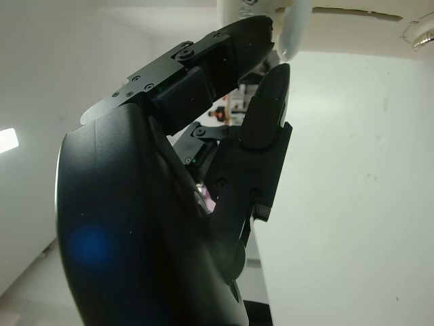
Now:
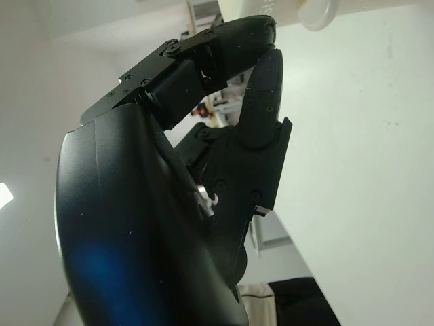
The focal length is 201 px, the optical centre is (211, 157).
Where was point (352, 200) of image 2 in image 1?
[320, 241]
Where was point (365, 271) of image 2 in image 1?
[314, 316]
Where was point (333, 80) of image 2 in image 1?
[332, 118]
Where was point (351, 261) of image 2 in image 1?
[305, 302]
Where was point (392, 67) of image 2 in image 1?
[384, 120]
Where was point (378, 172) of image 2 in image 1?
[348, 220]
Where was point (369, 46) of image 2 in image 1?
[370, 93]
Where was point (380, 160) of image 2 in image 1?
[352, 209]
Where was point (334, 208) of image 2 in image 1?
[303, 244]
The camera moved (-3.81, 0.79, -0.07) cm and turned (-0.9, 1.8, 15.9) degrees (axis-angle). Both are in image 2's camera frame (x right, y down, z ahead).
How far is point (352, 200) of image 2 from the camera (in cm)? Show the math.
In image 1: (320, 241)
Lens distortion: small
Without the rotation = (320, 241) rotated by (0.9, -1.8, -15.9) degrees = (329, 205)
Disparity in x = 329 − 352 = -23 px
Pixels from centre = 329 − 211 = 118 px
Depth = (focal length × move right − pixels from centre × move ahead) ÷ disparity = (201 × (-3.81) − 118 × (-0.07)) ÷ (-23) = (-765.81 − (-8.26)) ÷ (-23) = -757.55 ÷ (-23) = 32.9 cm
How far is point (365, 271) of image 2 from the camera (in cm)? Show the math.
In image 1: (314, 316)
Lens distortion: small
Without the rotation = (314, 316) rotated by (0.9, -1.8, -15.9) degrees = (343, 276)
Disparity in x = 343 − 365 = -22 px
Pixels from centre = 343 − 211 = 132 px
Depth = (focal length × move right − pixels from centre × move ahead) ÷ disparity = (201 × (-3.81) − 132 × (-0.07)) ÷ (-22) = (-765.81 − (-9.24)) ÷ (-22) = -756.57 ÷ (-22) = 34.4 cm
